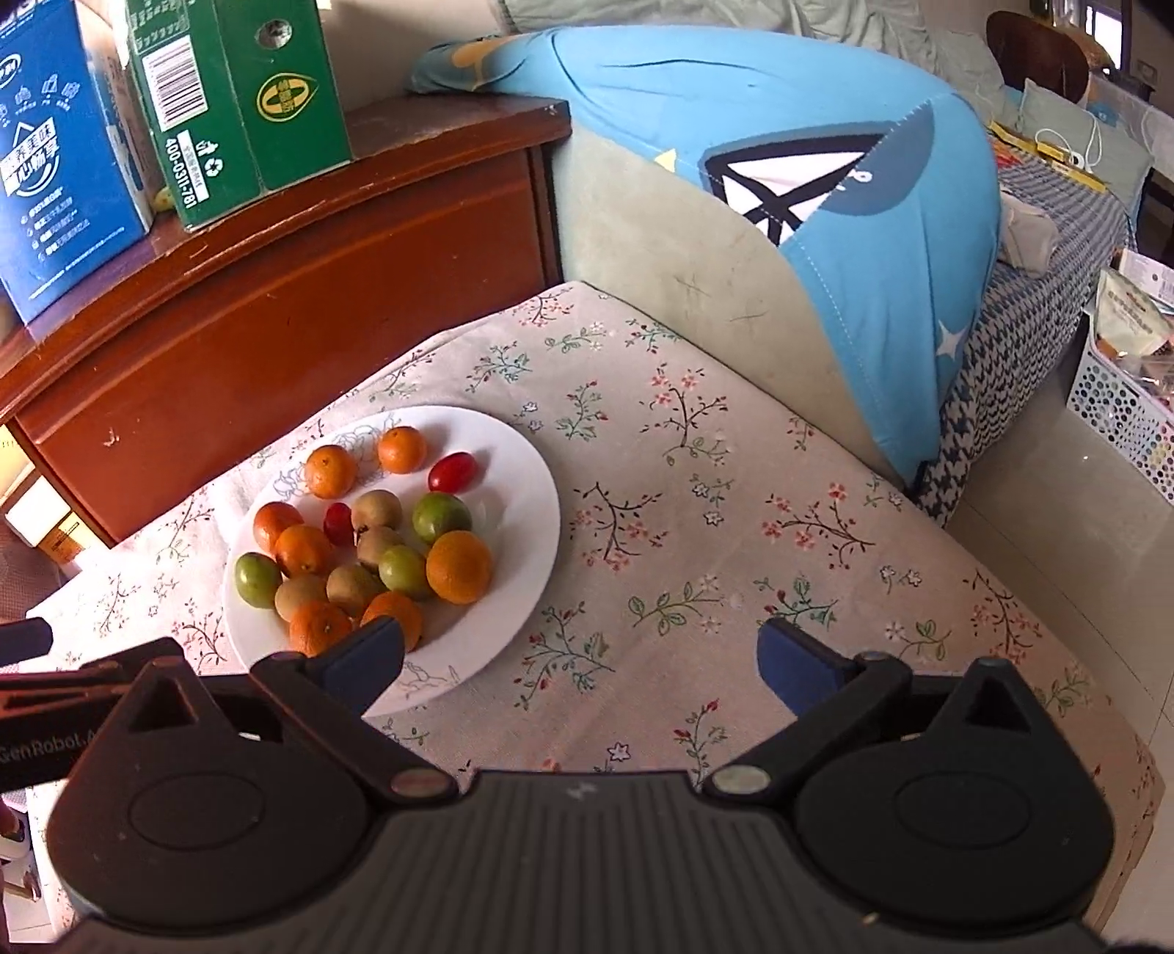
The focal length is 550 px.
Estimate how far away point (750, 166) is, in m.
0.237
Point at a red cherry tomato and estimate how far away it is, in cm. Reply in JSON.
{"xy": [454, 472], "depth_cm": 29.9}
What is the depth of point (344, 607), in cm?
24.6
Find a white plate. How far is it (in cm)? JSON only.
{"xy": [511, 501], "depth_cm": 29.3}
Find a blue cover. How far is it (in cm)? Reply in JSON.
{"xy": [845, 144], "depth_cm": 18.8}
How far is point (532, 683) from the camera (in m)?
0.237
